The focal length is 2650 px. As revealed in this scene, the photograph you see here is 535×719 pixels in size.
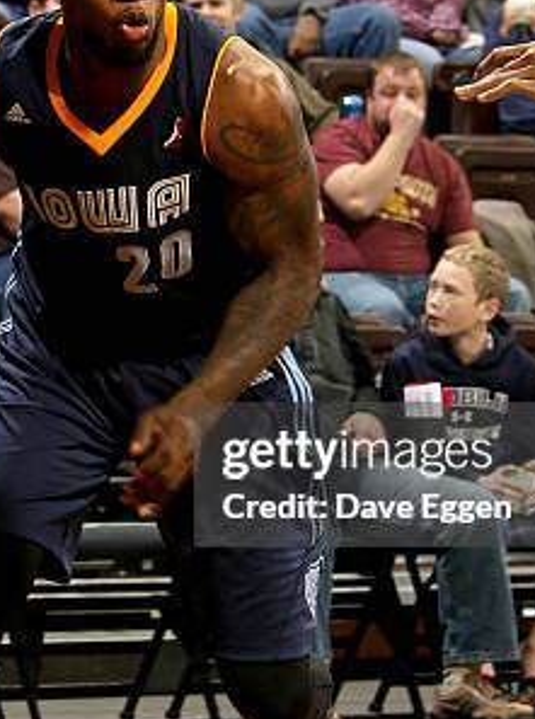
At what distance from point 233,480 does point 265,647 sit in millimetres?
398

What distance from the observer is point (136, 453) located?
420 cm

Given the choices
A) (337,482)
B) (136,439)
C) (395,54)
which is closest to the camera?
(136,439)

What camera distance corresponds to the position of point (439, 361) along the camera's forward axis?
7.81 m

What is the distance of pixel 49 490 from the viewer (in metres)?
4.48

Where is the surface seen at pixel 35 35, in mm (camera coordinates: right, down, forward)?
(-399, -556, 4522)

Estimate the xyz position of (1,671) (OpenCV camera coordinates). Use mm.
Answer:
(-778, 912, 7792)

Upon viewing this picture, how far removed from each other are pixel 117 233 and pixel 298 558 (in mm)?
644

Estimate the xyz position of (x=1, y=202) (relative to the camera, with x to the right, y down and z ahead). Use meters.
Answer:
(-0.86, -0.51, 8.54)

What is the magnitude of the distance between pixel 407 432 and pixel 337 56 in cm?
275

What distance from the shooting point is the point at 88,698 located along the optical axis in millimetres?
7809

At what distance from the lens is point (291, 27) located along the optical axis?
1072cm

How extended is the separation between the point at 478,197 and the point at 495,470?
2195 mm

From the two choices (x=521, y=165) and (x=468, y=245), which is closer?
(x=468, y=245)

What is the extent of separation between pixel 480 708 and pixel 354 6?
11.7 ft

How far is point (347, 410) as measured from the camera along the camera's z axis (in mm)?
7784

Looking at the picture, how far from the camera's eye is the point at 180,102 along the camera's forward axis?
4444 millimetres

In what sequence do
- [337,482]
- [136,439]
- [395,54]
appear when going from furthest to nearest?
1. [395,54]
2. [337,482]
3. [136,439]

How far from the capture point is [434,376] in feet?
25.6

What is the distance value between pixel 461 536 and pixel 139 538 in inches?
35.9

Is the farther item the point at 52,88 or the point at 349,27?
the point at 349,27

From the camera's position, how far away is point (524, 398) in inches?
311

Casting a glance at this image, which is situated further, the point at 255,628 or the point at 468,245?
the point at 468,245
